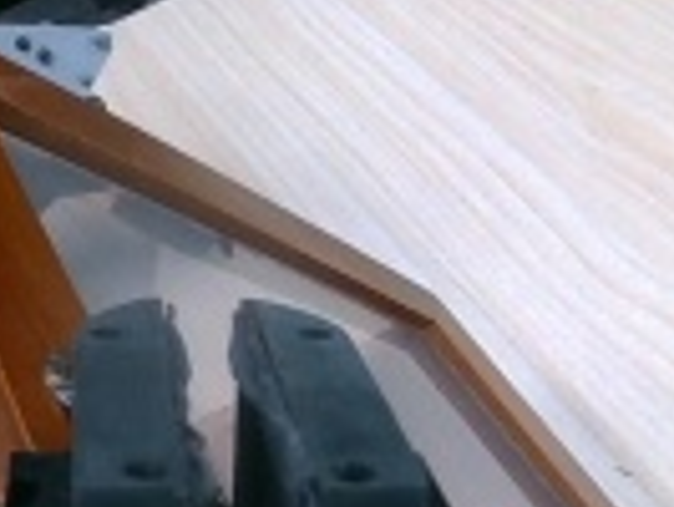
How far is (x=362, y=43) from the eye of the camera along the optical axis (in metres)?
0.512

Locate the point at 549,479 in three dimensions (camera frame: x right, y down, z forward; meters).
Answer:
(0.059, 0.065, 0.332)

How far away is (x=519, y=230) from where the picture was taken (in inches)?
16.69

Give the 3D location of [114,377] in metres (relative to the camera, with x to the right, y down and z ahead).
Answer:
(-0.020, 0.011, 0.096)

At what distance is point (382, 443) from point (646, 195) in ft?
1.181

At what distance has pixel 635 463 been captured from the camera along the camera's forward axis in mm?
352

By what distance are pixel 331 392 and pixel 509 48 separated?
0.419m

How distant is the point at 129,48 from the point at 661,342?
283 mm

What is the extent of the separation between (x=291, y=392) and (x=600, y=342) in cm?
30.7

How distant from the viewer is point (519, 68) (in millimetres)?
485

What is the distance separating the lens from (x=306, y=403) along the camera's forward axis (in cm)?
9.0

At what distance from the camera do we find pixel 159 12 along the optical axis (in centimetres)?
54.9

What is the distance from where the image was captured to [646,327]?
1.272ft

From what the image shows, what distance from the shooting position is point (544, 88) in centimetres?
47.5

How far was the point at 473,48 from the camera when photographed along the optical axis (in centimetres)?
49.8

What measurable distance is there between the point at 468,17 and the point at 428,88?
48 mm

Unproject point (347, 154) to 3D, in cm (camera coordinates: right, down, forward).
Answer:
(0.2, -4.0, 46.3)

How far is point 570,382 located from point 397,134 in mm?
138
